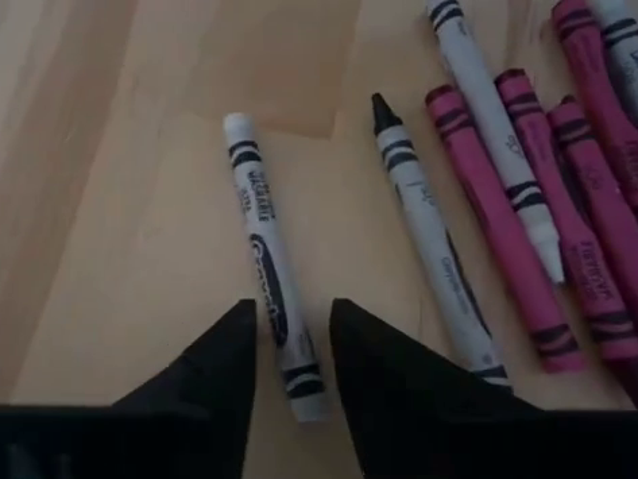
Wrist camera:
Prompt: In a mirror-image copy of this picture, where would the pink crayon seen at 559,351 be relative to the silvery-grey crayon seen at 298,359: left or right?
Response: left

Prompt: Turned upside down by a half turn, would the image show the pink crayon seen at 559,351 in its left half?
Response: yes

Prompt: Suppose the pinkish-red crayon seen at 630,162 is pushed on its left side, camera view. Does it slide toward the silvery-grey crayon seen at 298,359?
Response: no

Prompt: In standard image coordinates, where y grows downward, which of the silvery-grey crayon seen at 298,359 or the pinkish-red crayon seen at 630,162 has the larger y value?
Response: the silvery-grey crayon

